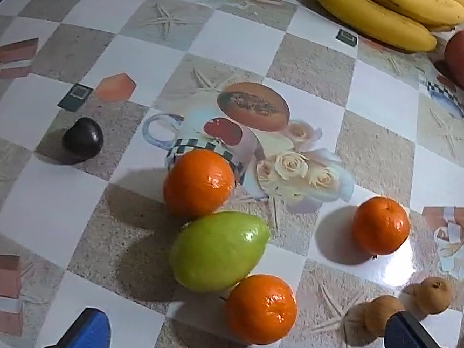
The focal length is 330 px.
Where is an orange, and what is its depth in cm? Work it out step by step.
Pixel: (261, 309)
Opposite edges: (229, 326), (292, 292)
Size in pixels = sqrt((292 - 229)^2 + (326 - 292)^2) = 72 px
True size: about 3.6 cm
Depth = focal length * true size / size in pixels = 330 * 3.6 / 72 = 16.5 cm
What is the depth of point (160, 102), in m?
0.222
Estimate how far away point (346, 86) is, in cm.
24.8
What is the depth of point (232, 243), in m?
0.160
